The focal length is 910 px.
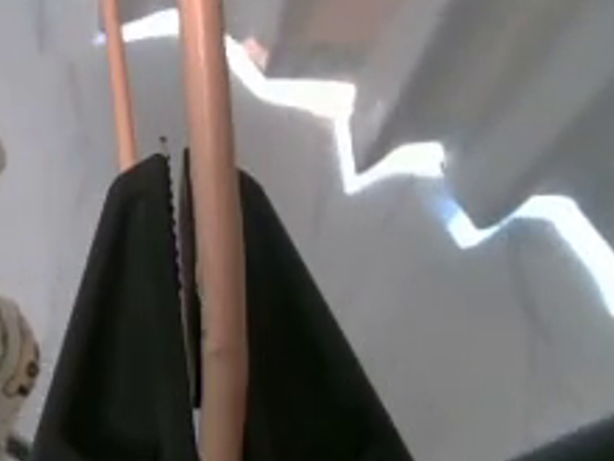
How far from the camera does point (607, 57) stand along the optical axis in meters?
0.853

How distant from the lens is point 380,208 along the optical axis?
1.210 metres

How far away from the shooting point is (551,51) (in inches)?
35.02

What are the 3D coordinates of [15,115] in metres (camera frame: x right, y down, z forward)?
(-0.392, -0.155, 1.166)

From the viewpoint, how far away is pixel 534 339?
46.81 inches

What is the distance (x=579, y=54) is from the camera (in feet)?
2.852

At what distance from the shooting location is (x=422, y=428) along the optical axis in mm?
1134

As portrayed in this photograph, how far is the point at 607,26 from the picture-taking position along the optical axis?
2.735ft

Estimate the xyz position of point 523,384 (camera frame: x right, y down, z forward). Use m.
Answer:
(0.253, 0.186, 1.175)

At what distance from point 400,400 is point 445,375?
0.210 ft

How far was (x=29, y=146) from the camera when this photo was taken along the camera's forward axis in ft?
3.788

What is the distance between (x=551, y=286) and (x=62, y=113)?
2.128 ft

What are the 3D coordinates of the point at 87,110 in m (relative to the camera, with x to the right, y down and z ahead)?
(-0.296, -0.163, 1.189)

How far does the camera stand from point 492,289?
1.199 metres
